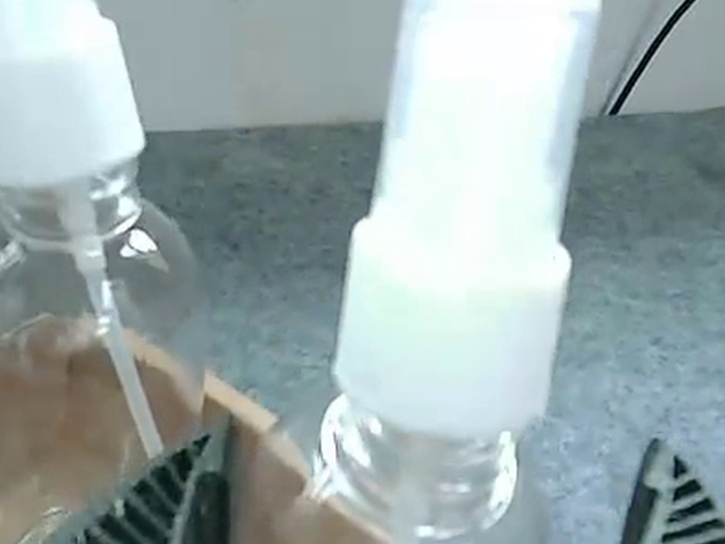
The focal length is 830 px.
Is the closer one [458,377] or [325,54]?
[458,377]

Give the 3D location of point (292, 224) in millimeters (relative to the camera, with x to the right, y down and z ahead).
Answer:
(-25, -17, 301)

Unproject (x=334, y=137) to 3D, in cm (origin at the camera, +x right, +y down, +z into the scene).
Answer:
(-1.2, -5.8, 35.6)

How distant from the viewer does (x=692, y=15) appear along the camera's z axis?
15.96 inches

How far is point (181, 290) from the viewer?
5.20 inches

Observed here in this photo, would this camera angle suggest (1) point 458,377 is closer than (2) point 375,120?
Yes

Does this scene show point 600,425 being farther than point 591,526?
Yes

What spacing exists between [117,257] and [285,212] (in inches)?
7.30

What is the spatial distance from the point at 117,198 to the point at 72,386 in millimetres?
32

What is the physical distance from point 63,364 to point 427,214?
7.1cm

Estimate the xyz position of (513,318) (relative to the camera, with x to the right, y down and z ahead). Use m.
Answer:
(0.015, 0.005, 0.084)

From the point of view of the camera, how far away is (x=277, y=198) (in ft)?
1.024

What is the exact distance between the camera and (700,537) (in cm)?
9.9

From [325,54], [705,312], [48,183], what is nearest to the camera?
[48,183]

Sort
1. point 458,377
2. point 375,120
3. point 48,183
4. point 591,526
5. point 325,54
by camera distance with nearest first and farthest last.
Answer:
1. point 458,377
2. point 48,183
3. point 591,526
4. point 325,54
5. point 375,120

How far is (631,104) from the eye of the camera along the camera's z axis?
427 millimetres

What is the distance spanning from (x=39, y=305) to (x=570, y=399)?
17.8 centimetres

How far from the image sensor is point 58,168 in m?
0.108

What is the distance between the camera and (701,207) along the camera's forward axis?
14.30 inches

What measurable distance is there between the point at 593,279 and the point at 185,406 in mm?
200

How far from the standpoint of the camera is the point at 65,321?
12.2cm

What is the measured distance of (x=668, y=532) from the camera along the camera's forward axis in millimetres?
101

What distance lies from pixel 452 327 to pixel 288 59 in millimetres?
274
